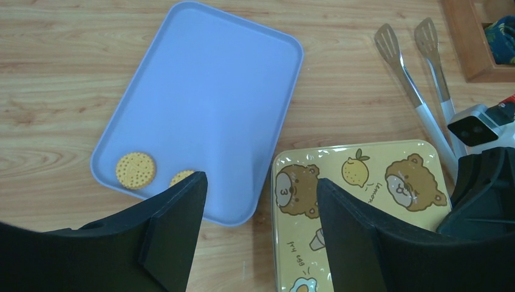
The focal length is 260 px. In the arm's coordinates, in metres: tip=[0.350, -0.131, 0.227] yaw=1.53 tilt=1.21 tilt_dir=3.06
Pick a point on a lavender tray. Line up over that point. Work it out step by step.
Lavender tray: at (212, 91)
Going straight down, the gripper lands at: (242, 214)
Gap right in the image: about -0.052 m
Gap up in the image: about 0.173 m
Image right, in the arm's axes = (cos(yaw), sin(yaw)) = (cos(1.53), sin(1.53)) = (0.041, 0.999)
Image up, in the arm's axes = (-sin(yaw), cos(yaw)) = (-0.999, 0.041)
Move = gap right * image right + gap up * image up = -0.052 * (0.041, 0.999) + 0.173 * (-0.999, 0.041) = (-0.175, -0.045) m
Target = tip + move = (0.350, -0.131) + (-0.175, -0.045) = (0.175, -0.176) m
Distance to move = sqrt((-0.175)^2 + (-0.045)^2) = 0.181 m
Lined up already (within 0.02 m)? 0.181 >= 0.02, so no
